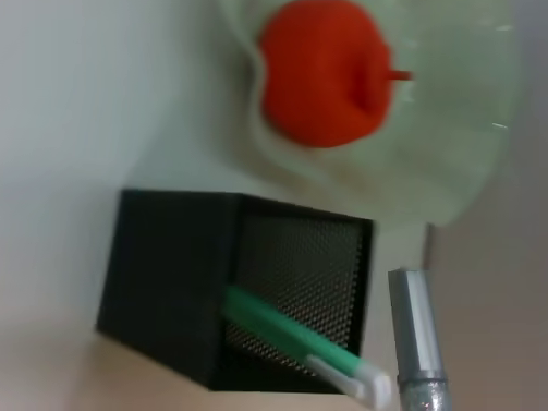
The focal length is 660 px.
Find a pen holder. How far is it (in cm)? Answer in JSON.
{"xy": [184, 246], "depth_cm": 26.7}
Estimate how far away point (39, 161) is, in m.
0.306
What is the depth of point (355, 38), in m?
0.343
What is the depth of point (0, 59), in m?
0.298
